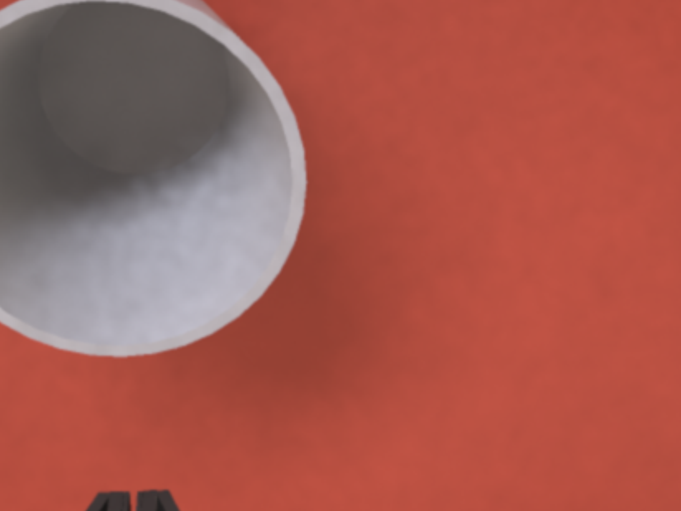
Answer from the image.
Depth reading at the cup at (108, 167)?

around 301 millimeters

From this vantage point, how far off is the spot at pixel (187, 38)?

around 287 millimeters

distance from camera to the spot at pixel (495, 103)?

around 310 millimeters

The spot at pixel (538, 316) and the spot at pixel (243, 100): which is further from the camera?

the spot at pixel (538, 316)

